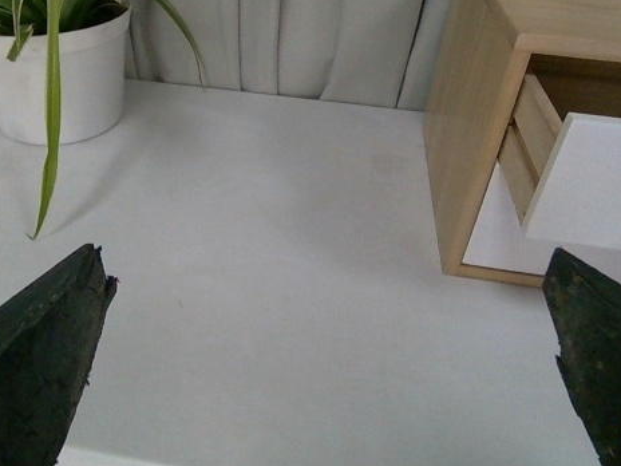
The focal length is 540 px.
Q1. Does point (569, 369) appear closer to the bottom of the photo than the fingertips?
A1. Yes

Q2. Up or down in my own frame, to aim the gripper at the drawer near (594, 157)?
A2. Down

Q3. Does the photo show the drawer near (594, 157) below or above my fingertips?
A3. Above

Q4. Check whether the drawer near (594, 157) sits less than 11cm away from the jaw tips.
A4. No

